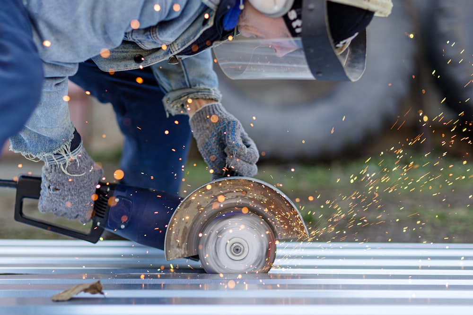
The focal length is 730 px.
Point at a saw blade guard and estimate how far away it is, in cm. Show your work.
Pixel: (227, 205)
Edge pixels: (169, 223), (292, 203)
Size in pixels = √((292 - 169)² + (223 - 203)²) = 125 px
Real size ≈ 20.9 cm
Depth = focal length × real size / size in pixels = 730 × 20.9 / 125 = 122.1 cm
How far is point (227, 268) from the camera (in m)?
1.213
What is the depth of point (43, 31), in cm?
103.3
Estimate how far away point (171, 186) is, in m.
1.581
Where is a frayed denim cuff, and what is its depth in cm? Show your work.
Pixel: (184, 95)
Edge pixels: (164, 105), (219, 90)
Size in pixels = √((219 - 164)² + (105 - 90)²) = 57 px
Real size ≈ 10.7 cm
Depth = focal length × real size / size in pixels = 730 × 10.7 / 57 = 137.0 cm
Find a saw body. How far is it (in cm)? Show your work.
Pixel: (189, 220)
Edge pixels: (16, 203), (307, 234)
Size in pixels = √((307 - 16)² + (234 - 203)²) = 293 px
Real size ≈ 48.9 cm
Depth = focal length × real size / size in pixels = 730 × 48.9 / 293 = 121.8 cm
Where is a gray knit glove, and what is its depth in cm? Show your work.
Pixel: (223, 142)
Edge pixels: (199, 109), (250, 176)
Size in pixels = √((250 - 199)² + (176 - 109)²) = 84 px
Real size ≈ 15.0 cm
Depth = focal length × real size / size in pixels = 730 × 15.0 / 84 = 130.4 cm
